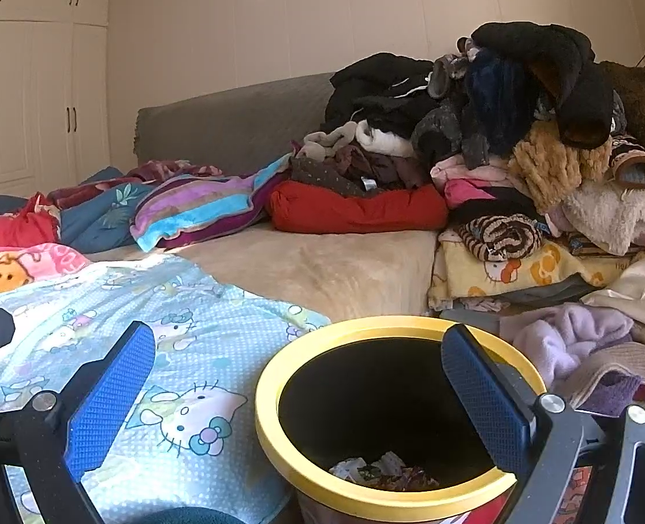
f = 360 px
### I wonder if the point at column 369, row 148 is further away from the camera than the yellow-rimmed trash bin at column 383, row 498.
yes

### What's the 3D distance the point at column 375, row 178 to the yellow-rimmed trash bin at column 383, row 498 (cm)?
Measured point to point, the point at column 375, row 178 and the yellow-rimmed trash bin at column 383, row 498 are 98 cm apart.

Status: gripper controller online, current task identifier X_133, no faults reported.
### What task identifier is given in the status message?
The task identifier given is X_133.

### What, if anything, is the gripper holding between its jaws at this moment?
Nothing visible

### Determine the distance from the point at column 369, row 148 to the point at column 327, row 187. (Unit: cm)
Measured in 3D, the distance from the point at column 369, row 148 to the point at column 327, row 187 is 19 cm.

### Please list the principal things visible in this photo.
The photo shows a sofa, a large pile of clothes, folded fabrics, a light blue cat-patterned cloth, a bin with a yellow rim, a white cupboard and a gripper.

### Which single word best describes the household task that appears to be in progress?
Tidying

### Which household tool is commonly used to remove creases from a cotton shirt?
A clothes iron

